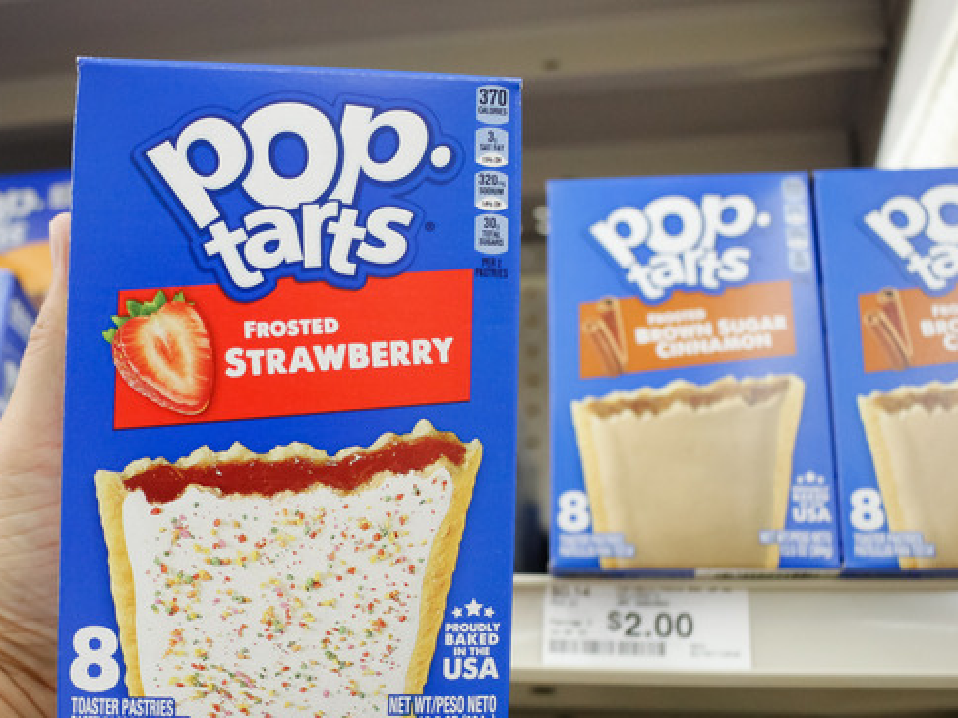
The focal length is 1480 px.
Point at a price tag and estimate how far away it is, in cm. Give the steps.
Position in the image: (646, 628)
Endpoints: (543, 624), (748, 630)
Size in the image = sqrt((748 - 543)^2 + (630 - 624)^2) = 205 px
Real size ≈ 8.8 cm
Distance = focal length * real size / size in the image = 1480 * 8.8 / 205 = 63.5 cm
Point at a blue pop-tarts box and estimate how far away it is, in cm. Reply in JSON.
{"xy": [288, 408], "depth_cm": 48.2}
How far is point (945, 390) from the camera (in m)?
0.633
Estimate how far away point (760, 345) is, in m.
0.656
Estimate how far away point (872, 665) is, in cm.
61.4
